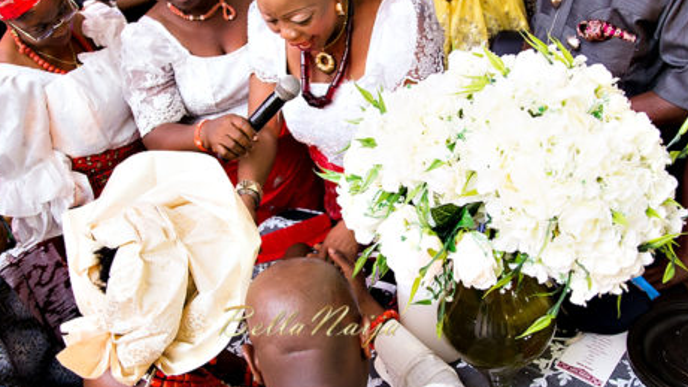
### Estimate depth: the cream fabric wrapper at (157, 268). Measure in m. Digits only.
0.946

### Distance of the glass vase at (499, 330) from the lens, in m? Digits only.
0.890

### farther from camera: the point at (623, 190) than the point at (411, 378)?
No

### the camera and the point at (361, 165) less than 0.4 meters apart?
No

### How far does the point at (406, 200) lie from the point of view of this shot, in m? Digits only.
0.818

